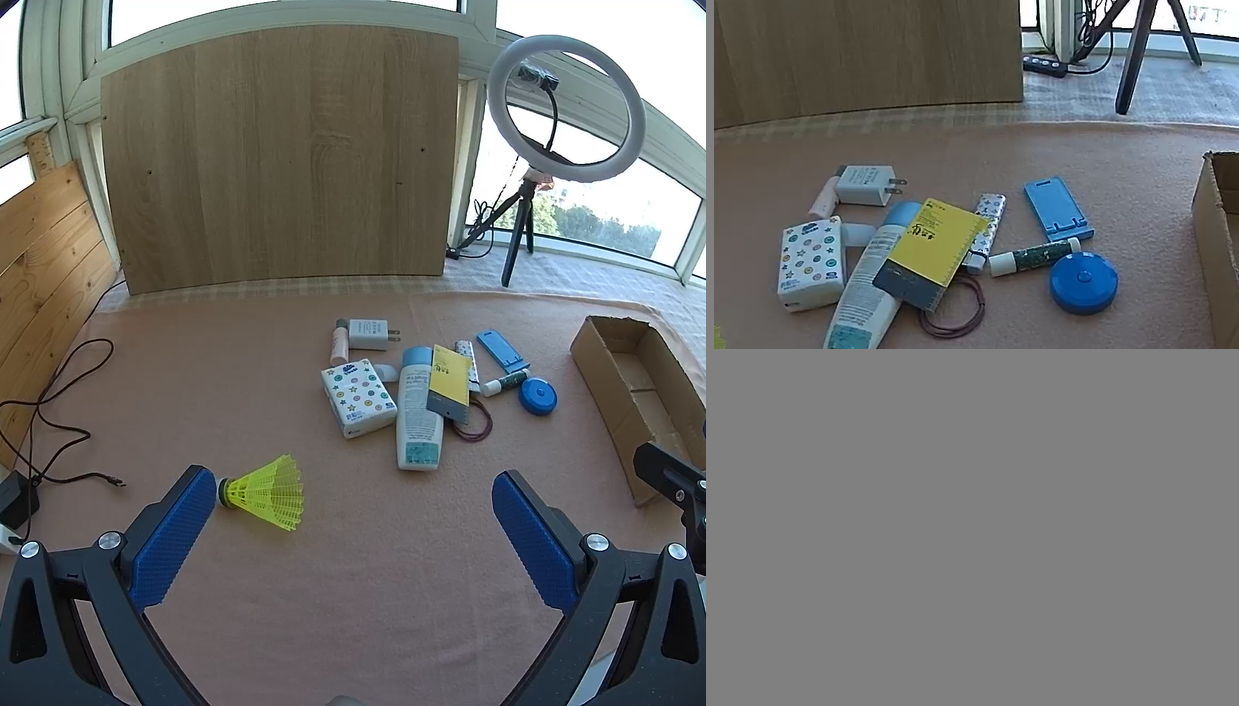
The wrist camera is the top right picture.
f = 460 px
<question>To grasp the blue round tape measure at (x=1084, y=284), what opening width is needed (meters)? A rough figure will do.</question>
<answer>0.05 meters</answer>
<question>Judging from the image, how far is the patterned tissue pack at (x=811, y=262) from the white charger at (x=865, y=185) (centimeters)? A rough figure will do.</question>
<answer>10 centimeters</answer>
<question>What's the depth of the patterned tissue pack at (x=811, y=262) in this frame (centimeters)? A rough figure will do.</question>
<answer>33 centimeters</answer>
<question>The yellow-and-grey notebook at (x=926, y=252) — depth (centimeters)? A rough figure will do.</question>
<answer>34 centimeters</answer>
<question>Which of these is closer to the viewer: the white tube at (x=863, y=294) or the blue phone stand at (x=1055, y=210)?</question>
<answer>the white tube</answer>
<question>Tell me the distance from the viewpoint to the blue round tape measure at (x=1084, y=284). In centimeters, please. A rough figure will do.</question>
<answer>32 centimeters</answer>
